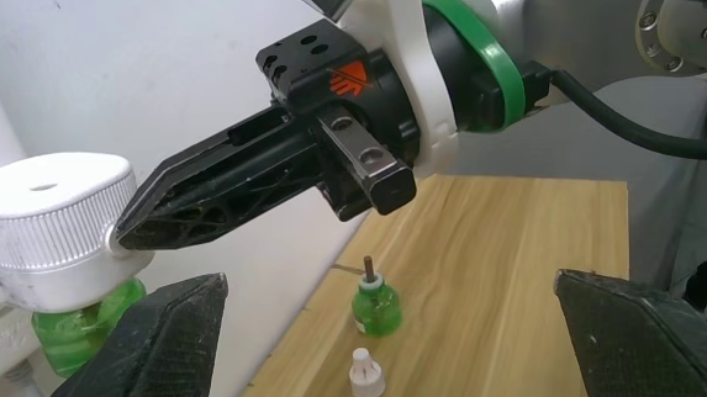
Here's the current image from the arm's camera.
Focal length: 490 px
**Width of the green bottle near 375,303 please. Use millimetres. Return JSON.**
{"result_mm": 39}

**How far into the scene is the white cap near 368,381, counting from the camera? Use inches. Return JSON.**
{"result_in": 15.0}

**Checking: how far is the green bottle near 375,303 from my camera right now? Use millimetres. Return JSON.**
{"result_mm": 441}

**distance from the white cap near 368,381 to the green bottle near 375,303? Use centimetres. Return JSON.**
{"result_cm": 8.1}

